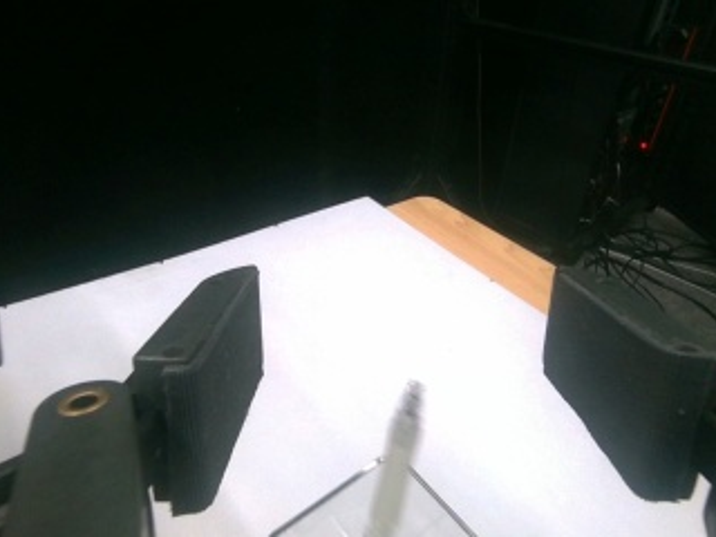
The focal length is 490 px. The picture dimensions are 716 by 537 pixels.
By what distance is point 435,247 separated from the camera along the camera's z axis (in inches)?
19.94

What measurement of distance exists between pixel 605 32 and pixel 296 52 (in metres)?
0.890

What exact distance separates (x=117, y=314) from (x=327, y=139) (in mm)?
764

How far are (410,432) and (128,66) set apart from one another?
28.99 inches

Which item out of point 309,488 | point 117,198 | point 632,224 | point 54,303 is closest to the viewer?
point 309,488

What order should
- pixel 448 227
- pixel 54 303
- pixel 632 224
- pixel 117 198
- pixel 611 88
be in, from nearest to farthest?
1. pixel 54 303
2. pixel 448 227
3. pixel 117 198
4. pixel 611 88
5. pixel 632 224

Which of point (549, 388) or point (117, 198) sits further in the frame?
point (117, 198)

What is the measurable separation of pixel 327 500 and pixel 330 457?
0.027 meters

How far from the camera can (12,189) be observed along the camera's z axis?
66.6cm

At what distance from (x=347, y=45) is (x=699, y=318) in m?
1.348

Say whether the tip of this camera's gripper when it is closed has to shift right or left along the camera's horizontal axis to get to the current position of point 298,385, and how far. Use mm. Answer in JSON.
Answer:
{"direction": "left", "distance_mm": 50}

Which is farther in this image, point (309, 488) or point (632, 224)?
point (632, 224)

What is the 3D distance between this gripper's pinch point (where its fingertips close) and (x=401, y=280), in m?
0.344

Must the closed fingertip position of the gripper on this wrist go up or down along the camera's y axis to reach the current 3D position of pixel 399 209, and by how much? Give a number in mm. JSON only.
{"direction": "up", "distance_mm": 81}

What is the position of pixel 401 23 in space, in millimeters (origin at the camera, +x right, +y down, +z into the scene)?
(100, -561, 1110)

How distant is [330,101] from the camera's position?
104.0 cm

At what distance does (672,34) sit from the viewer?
1673mm

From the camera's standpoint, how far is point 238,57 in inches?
32.96

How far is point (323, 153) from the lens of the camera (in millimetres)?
1080

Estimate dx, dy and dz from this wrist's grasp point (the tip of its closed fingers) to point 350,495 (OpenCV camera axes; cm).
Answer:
(-1.2, 12.5, 16.9)

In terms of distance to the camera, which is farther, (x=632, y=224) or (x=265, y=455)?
(x=632, y=224)

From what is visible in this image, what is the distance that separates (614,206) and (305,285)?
1694 mm

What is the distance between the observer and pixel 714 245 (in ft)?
5.343

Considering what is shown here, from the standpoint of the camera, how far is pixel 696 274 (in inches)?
67.35

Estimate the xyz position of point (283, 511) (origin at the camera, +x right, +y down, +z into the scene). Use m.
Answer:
(-0.042, 0.137, 0.272)

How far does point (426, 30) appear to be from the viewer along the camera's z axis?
1.185 meters

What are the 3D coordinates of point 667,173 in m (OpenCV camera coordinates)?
(1.145, -0.352, 1.796)
